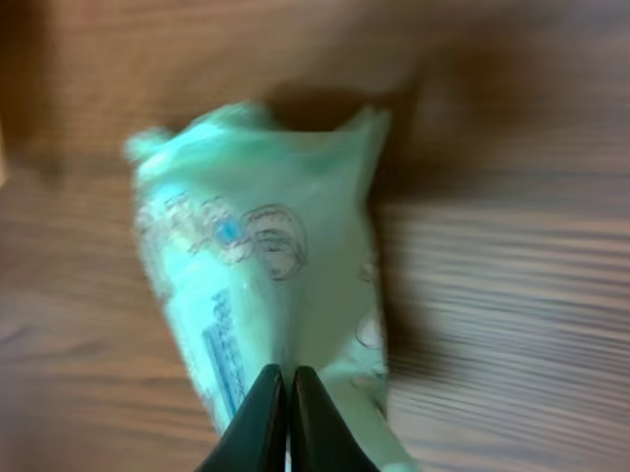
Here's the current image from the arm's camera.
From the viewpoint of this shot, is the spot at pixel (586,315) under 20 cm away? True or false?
true

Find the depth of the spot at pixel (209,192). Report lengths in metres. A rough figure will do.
approximately 0.11 m

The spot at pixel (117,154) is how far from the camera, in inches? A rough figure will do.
approximately 6 in

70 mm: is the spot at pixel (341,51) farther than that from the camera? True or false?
true

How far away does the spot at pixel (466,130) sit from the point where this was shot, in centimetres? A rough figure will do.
approximately 11 cm

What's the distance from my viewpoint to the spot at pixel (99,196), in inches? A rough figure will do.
approximately 6 in

